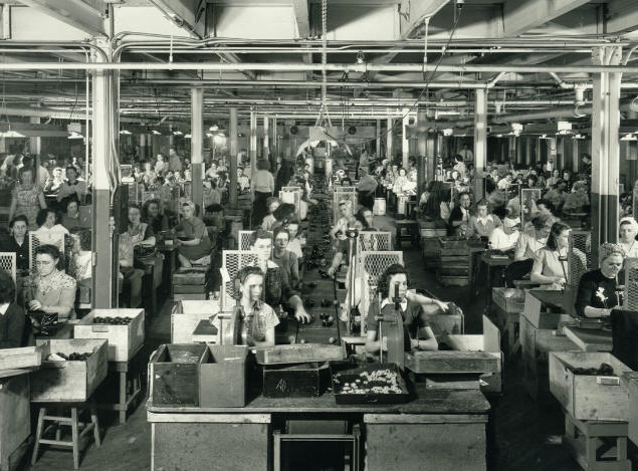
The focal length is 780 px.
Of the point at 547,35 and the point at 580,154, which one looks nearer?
the point at 547,35

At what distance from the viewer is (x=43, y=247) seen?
6.11 metres

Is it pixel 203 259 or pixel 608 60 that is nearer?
pixel 608 60

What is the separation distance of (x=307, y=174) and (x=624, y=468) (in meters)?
17.9

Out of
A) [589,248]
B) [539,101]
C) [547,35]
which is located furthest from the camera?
[539,101]

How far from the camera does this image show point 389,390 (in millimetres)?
3916

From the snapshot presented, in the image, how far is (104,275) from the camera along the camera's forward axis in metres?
7.24

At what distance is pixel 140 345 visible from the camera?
589cm

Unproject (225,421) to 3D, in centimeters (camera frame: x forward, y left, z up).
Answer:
(384, 46, -92)

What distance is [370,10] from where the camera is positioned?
706 cm

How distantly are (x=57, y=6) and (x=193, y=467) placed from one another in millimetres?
3758

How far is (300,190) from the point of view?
15.7 metres

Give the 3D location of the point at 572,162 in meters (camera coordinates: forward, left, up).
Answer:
(26.55, -8.63, 2.50)

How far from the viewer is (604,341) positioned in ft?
17.4

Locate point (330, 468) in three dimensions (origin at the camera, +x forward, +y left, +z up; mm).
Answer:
(4670, -67, -1409)

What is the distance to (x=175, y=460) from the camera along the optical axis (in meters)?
3.88

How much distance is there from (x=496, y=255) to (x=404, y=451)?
5.67m

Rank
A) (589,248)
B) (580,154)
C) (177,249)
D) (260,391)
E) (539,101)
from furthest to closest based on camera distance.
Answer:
(580,154) → (539,101) → (177,249) → (589,248) → (260,391)

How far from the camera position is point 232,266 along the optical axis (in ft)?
23.0

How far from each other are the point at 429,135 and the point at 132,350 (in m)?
16.9

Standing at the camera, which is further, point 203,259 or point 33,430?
point 203,259

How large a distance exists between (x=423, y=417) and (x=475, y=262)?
6422 mm

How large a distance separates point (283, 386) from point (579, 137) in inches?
498
